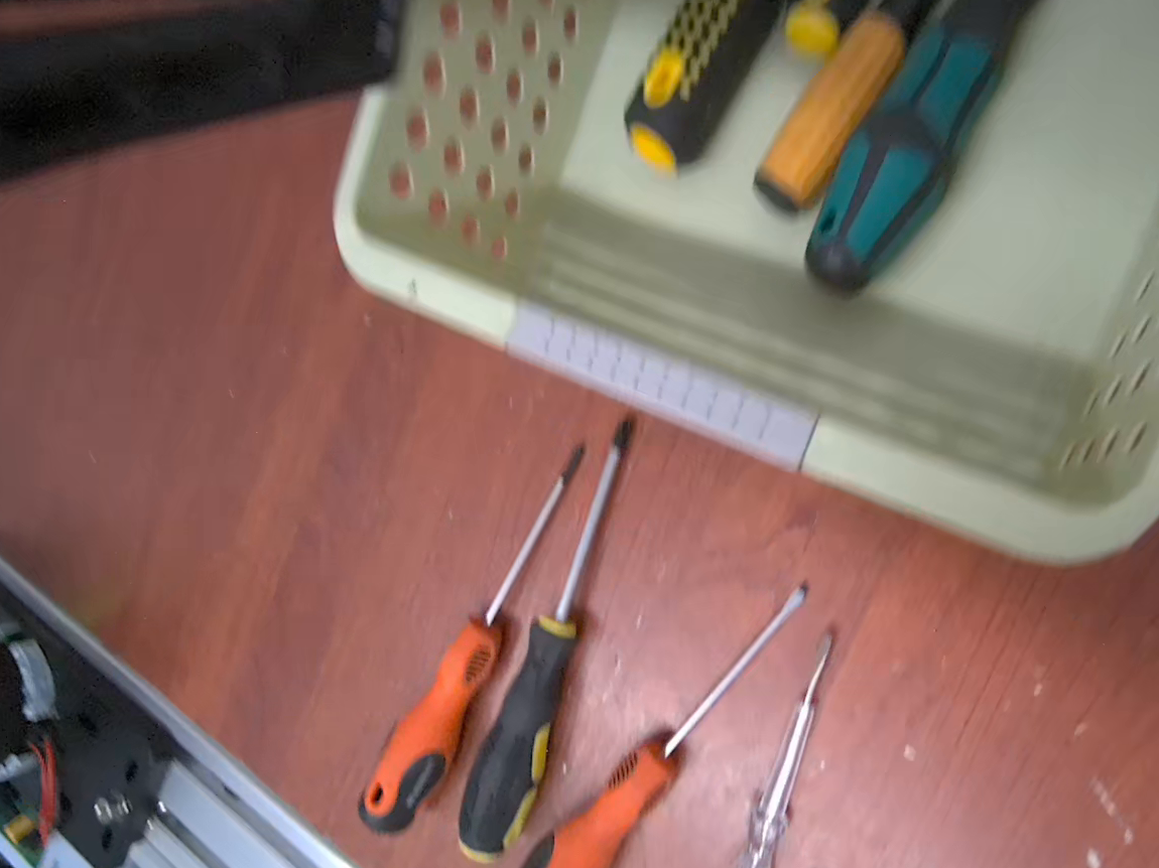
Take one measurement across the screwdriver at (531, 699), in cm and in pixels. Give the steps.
Physical span ≈ 15.5 cm
Opposite edges: (478, 860), (625, 419)
Span in the image = √((625 - 478)² + (860 - 419)²) = 465 px
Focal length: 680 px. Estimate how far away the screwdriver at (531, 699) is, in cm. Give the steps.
Depth = focal length × physical span / span in the image = 680 × 15.5 / 465 = 22.7 cm
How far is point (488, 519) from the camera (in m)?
0.263
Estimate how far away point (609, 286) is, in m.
0.245
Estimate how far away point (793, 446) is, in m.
0.145
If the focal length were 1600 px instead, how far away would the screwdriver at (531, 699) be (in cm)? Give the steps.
Depth = focal length × physical span / span in the image = 1600 × 15.5 / 465 = 53.3 cm
